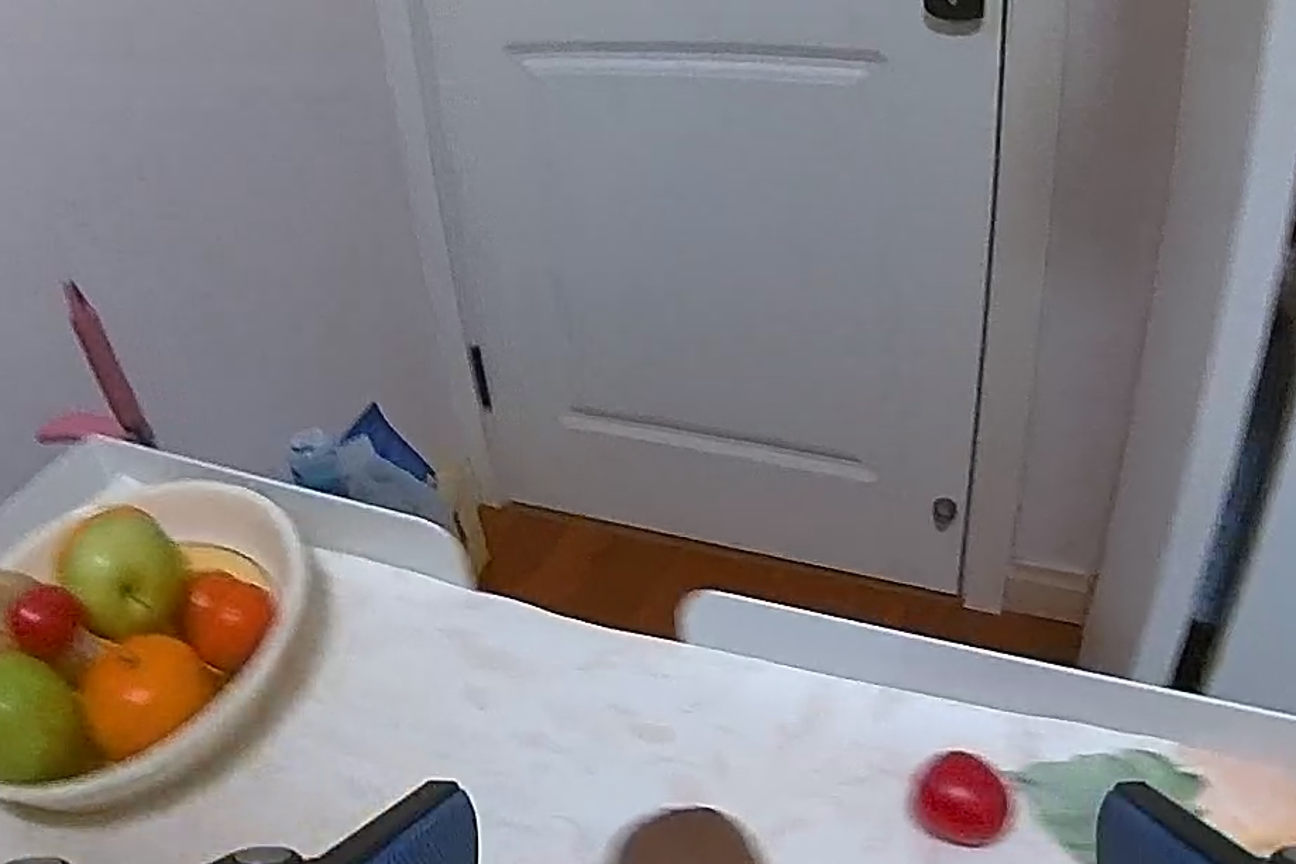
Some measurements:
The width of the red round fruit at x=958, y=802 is 34 millimetres.
